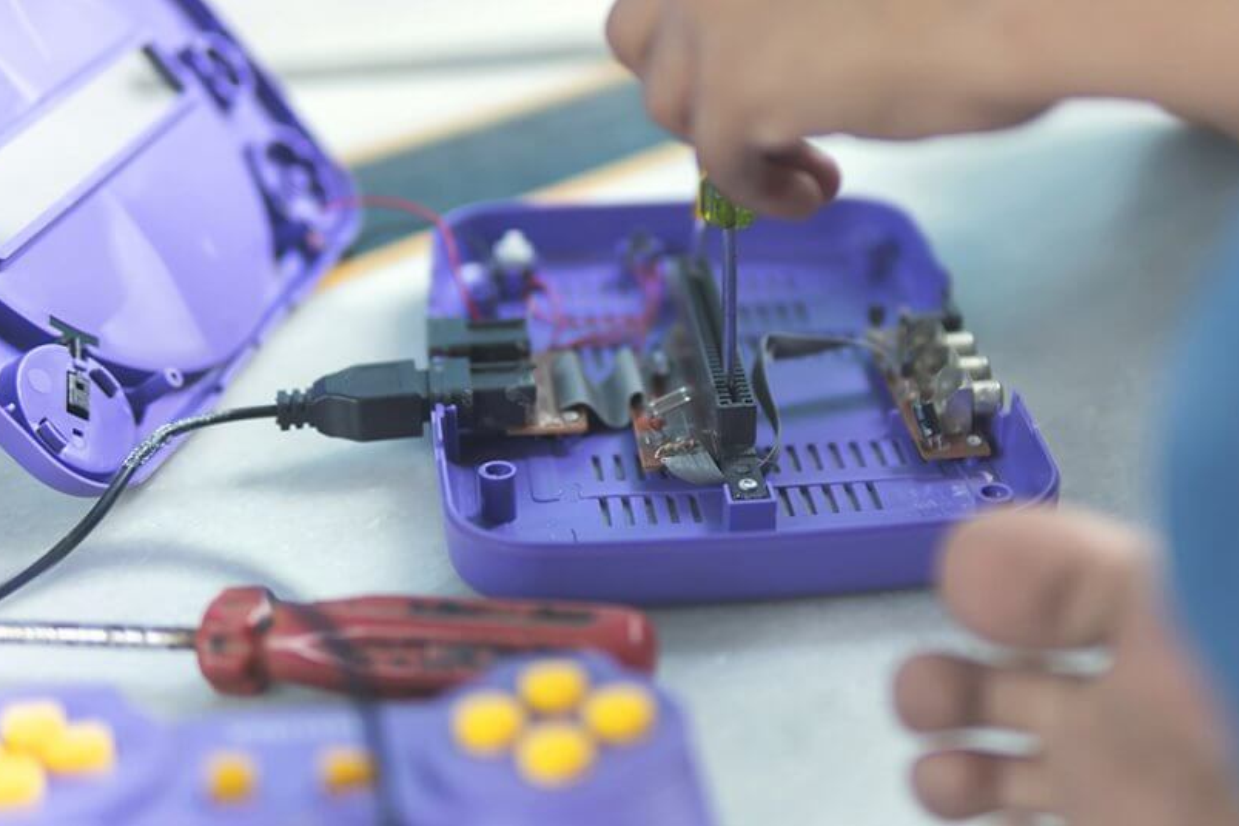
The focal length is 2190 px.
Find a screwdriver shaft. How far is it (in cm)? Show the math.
Position in the image: (731, 304)
Endpoints: (731, 228), (731, 395)
Span in pixels = 395 - 228 = 167 px
Physical span ≈ 4.3 cm
Distance = focal length * physical span / span in pixels = 2190 * 4.3 / 167 = 56.4 cm
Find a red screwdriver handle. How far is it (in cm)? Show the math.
Position in the image: (399, 640)
Endpoints: (198, 646), (655, 631)
Span in pixels = sqrt((655 - 198)^2 + (646 - 631)^2) = 457 px
Physical span ≈ 10.2 cm
Distance = focal length * physical span / span in pixels = 2190 * 10.2 / 457 = 48.9 cm
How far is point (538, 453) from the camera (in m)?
0.579
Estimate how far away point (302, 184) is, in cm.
71.4
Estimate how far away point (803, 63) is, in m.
0.506
